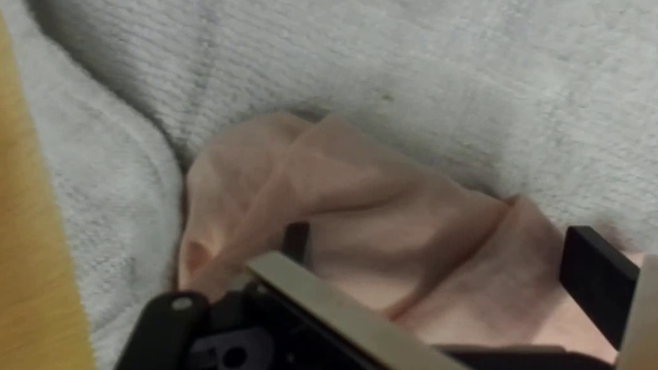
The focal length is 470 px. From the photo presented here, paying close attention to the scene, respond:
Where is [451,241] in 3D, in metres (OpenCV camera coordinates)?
(0.042, 0.019, 0.161)

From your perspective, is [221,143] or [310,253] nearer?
[310,253]

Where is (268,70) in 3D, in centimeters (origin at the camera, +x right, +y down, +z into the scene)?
(-2.4, -4.5, 18.4)

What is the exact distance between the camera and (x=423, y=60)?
0.578 feet

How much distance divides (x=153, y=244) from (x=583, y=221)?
188 mm

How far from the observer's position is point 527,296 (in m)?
0.158

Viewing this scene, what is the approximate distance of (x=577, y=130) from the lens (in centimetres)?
17.9

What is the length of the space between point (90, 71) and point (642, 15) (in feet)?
0.692

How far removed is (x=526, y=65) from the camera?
173mm

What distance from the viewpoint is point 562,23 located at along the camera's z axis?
16.7 cm

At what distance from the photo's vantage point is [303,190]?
16.6 centimetres

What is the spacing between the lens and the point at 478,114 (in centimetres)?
18.1

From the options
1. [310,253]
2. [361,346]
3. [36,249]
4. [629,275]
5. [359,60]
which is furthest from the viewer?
[36,249]

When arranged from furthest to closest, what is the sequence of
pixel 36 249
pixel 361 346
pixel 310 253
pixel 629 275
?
1. pixel 36 249
2. pixel 310 253
3. pixel 629 275
4. pixel 361 346

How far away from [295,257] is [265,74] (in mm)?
83

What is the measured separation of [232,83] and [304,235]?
0.252 ft

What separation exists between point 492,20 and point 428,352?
0.131 m

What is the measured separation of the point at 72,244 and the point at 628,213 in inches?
9.67

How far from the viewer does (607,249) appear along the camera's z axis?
13.7cm

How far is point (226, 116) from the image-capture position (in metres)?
0.194

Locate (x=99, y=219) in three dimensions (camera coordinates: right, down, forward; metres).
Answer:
(-0.104, 0.016, 0.221)

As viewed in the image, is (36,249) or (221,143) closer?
(221,143)

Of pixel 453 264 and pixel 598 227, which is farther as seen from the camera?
pixel 598 227
